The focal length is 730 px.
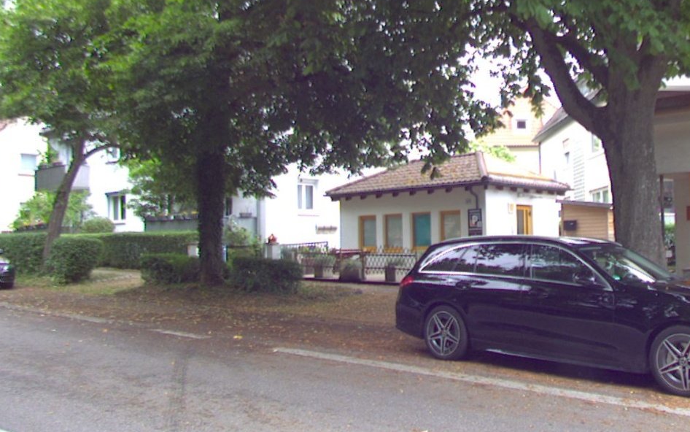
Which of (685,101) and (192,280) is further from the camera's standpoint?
(192,280)

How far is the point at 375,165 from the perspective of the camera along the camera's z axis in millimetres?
18818

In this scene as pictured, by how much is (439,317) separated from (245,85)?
9.40 meters

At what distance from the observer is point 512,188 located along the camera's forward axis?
21372mm

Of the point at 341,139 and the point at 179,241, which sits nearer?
the point at 341,139

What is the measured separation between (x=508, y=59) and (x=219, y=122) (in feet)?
20.2

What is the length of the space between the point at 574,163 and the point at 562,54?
23.2 meters

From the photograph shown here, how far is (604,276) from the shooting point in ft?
23.0

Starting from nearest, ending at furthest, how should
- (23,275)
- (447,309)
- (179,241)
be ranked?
(447,309) → (23,275) → (179,241)

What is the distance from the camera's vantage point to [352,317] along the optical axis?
1323 centimetres

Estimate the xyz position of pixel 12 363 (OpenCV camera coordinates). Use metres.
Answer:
(-3.71, 1.62, 8.83)

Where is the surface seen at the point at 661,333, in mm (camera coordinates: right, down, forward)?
(2954, 1063, 6461)

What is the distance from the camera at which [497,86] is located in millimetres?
15174

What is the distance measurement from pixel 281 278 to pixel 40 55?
6.27m

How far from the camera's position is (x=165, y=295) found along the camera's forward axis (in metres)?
17.6

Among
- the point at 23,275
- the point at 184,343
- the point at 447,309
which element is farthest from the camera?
the point at 23,275

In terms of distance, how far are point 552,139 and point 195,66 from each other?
27.5 meters

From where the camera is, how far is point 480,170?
21.2 m

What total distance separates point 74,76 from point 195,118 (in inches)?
109

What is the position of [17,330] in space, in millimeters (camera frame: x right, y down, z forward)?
(-5076, 1743, 12255)

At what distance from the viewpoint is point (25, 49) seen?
15.7m

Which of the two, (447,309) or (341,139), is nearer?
(447,309)

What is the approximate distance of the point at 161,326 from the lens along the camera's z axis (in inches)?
488
